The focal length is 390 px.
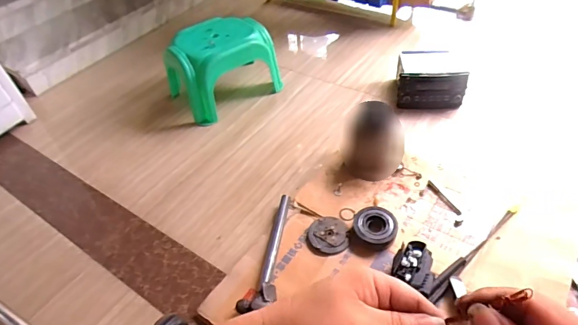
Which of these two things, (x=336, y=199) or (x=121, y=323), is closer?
(x=121, y=323)

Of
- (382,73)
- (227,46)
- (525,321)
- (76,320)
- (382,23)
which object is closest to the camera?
(525,321)

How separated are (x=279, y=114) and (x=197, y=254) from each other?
61.8 centimetres

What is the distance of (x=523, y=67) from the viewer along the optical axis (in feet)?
4.368

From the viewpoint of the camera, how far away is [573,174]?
1.062m

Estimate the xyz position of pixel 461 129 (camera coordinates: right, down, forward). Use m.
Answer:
(0.553, -0.106, 1.240)

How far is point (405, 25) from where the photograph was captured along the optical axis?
5.804 ft

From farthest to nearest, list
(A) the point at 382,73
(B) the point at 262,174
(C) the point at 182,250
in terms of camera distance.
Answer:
(A) the point at 382,73, (B) the point at 262,174, (C) the point at 182,250

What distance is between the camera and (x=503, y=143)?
1.172 meters

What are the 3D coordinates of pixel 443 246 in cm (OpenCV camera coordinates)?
(36.2, 19.8, 90.8)

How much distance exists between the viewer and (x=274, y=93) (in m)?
1.513

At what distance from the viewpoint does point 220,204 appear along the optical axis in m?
1.094

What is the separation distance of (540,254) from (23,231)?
1.319m

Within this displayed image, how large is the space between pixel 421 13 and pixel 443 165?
44.92 inches

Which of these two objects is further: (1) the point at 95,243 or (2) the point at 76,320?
(1) the point at 95,243

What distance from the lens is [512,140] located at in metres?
1.172

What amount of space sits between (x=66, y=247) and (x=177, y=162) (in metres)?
0.385

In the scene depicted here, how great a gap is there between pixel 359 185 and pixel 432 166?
224 millimetres

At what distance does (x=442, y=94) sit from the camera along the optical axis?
1.278 m

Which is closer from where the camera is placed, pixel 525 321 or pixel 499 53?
pixel 525 321

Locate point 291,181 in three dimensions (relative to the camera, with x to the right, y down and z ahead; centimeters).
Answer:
(0.7, 5.6, 111.4)

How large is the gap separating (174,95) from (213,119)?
0.270 metres

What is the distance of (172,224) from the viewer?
3.518 feet
